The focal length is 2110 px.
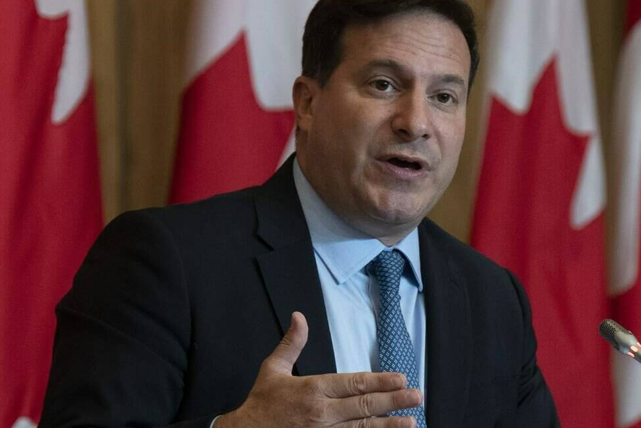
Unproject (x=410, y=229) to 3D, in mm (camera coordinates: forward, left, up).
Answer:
(4299, -184, -31)

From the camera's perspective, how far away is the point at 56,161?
5331 mm

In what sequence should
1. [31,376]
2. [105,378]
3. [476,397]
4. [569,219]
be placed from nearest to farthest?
[105,378], [476,397], [31,376], [569,219]

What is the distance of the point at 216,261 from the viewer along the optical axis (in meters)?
3.83

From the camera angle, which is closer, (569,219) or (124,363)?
(124,363)

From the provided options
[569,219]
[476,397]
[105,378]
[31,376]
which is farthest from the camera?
[569,219]

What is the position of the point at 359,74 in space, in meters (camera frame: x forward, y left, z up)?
(4.20, -0.08, 0.28)

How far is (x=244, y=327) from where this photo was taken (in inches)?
148

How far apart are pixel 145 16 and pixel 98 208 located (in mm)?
627

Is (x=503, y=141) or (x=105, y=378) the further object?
(x=503, y=141)

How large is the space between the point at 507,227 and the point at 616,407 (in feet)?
2.17

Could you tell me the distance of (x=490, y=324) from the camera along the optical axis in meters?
4.40

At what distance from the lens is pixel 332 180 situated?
4.18 metres

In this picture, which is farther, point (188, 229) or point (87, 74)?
point (87, 74)

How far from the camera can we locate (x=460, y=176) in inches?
254

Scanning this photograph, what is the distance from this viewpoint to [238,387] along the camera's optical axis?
3700 mm

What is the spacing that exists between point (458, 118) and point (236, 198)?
0.50m

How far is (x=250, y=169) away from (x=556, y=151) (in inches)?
41.6

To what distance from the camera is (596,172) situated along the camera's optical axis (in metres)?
6.23

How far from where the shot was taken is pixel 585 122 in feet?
20.5

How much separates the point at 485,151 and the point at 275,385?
3251mm

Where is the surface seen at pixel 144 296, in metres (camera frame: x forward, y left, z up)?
(3.59, 0.30, -0.14)

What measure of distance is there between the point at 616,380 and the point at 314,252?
95.2 inches
